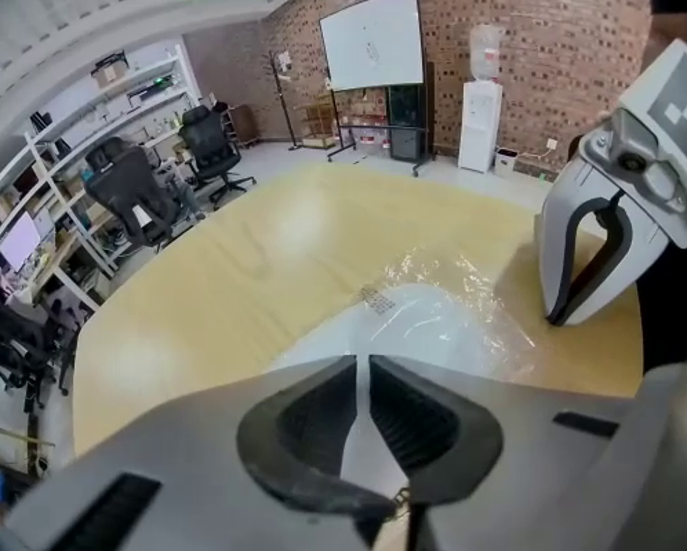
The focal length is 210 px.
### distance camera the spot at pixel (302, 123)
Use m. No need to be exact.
The spot at pixel (302, 123) sits about 3.09 metres away.

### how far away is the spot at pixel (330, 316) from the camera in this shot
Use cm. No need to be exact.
Close to 17 centimetres.

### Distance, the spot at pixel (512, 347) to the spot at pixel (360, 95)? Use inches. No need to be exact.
Roughly 104 inches in a straight line.

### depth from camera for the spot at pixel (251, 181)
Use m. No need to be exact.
The depth is 2.49 metres.

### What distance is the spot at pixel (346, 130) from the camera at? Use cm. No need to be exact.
Estimated at 253 centimetres.

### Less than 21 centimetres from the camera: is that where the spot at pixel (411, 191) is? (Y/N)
N

